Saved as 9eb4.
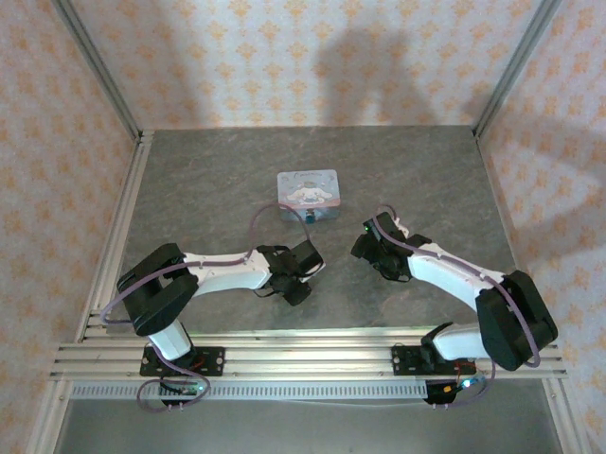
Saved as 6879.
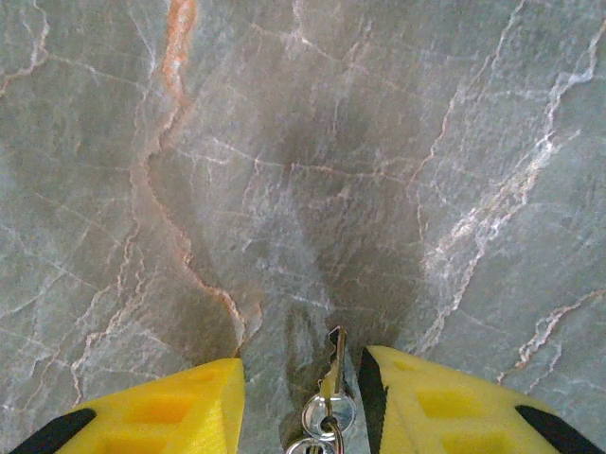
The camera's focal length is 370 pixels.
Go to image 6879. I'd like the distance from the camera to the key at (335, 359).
Estimated at 92 millimetres.
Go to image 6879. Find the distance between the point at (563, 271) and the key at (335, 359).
My estimate is 59 millimetres.
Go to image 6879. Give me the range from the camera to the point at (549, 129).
82 millimetres.
